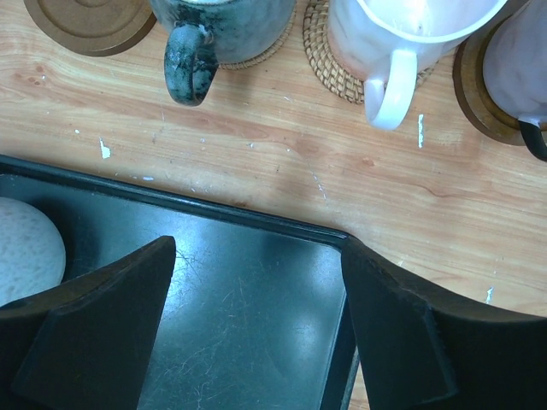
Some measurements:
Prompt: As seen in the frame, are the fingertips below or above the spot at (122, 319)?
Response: above

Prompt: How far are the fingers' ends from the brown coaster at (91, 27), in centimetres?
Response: approximately 23.0 cm

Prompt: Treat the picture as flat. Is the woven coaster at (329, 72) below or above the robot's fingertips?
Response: above

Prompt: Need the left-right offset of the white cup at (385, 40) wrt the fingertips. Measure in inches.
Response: 2.6 in right

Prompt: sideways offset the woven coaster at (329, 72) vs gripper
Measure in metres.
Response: 0.051 m right

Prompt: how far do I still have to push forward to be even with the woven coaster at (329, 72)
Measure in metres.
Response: approximately 0.159 m

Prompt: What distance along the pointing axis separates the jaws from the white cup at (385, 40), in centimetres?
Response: approximately 9.6 cm

